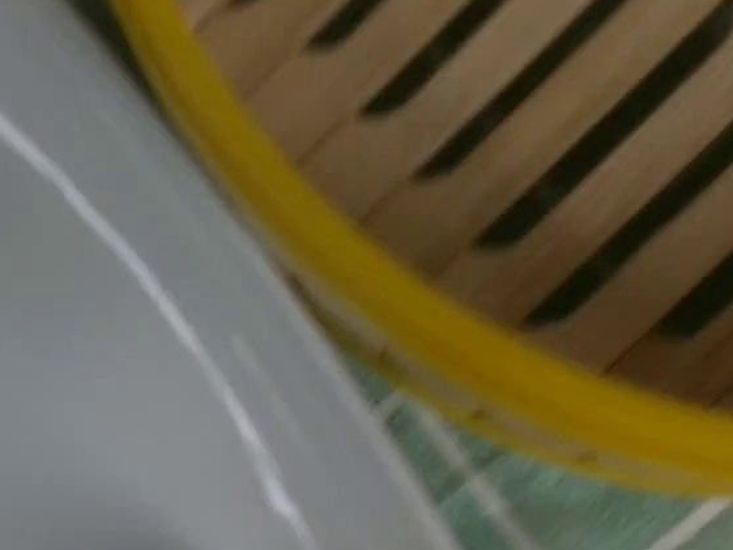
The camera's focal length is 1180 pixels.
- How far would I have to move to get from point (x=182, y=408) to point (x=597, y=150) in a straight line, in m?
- 0.081 m
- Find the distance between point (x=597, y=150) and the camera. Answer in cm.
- 20.0 cm
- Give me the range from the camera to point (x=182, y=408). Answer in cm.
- 20.7 cm
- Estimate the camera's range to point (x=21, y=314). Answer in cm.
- 20.9 cm
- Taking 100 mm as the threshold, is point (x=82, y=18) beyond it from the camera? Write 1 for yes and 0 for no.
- 1
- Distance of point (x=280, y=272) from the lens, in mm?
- 203 mm
